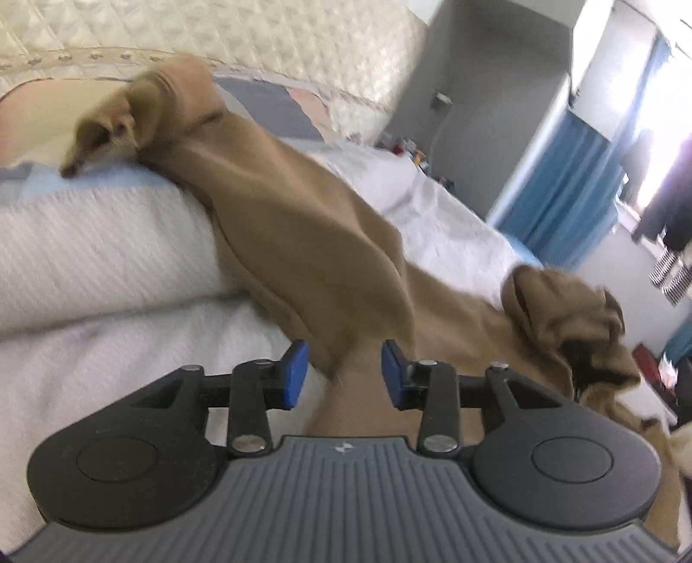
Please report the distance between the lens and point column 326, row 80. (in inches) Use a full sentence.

From where the picture was taken, point column 326, row 80 is about 27.4 in away.

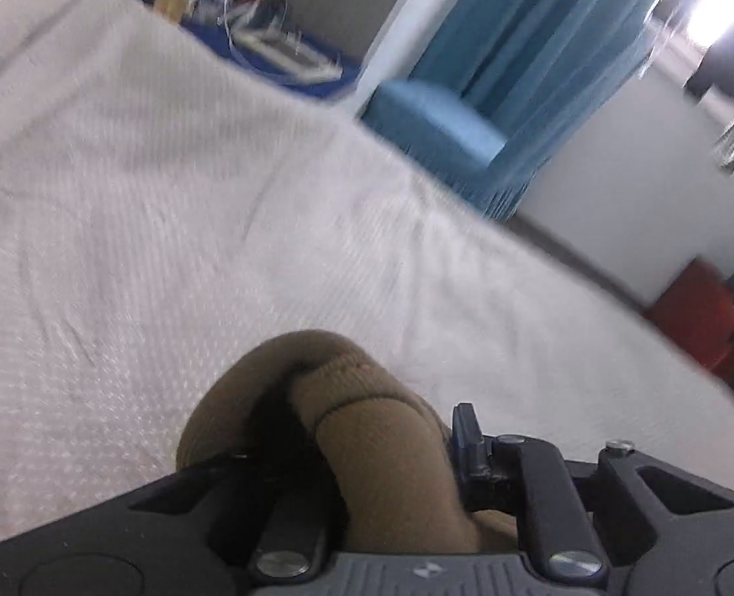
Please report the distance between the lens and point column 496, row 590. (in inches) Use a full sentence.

From where the picture was taken, point column 496, row 590 is about 2.2 in away.

